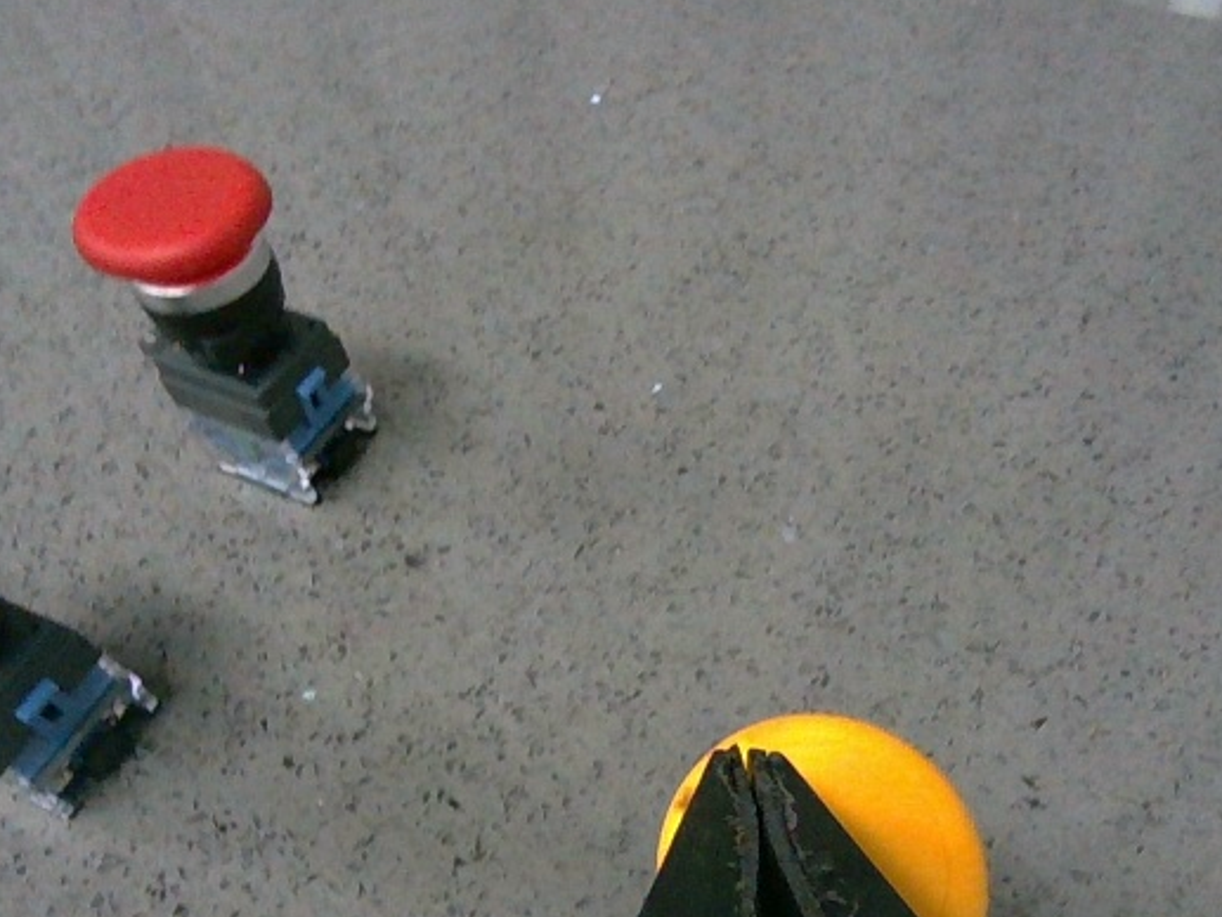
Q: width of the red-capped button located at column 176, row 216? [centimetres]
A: Around 3.7 centimetres
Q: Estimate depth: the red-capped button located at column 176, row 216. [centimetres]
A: Around 18.5 centimetres
